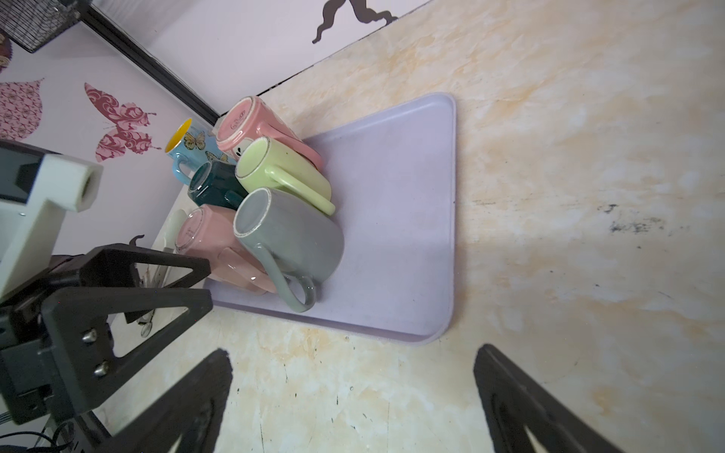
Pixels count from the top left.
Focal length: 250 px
lateral and vertical end effector move to the pale green mug @ (270, 165) = 10 centimetres left and 1 centimetre up
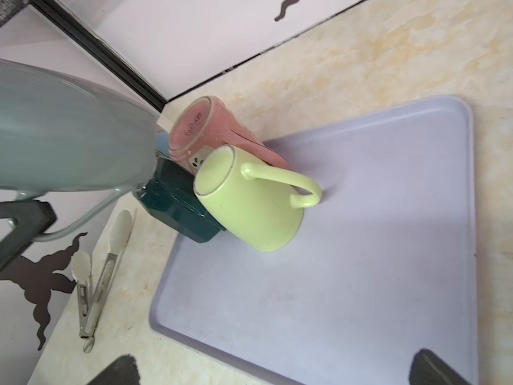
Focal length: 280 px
lateral and vertical end effector move to the pink mug @ (207, 127) = 8 centimetres left and 2 centimetres up
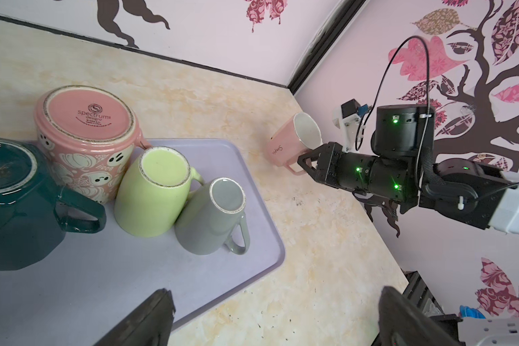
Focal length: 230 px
lateral and vertical end effector move to the lilac tray @ (27, 319) = 23 centimetres left and 12 centimetres down
